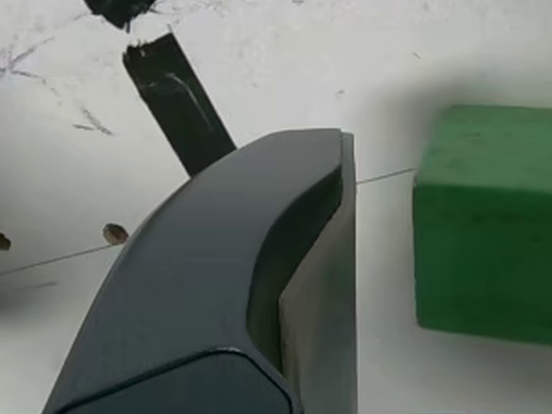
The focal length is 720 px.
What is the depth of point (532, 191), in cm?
13.1
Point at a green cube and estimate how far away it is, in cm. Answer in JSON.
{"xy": [514, 182], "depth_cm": 13.3}
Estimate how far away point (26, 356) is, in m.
0.29
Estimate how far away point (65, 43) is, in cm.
19.5
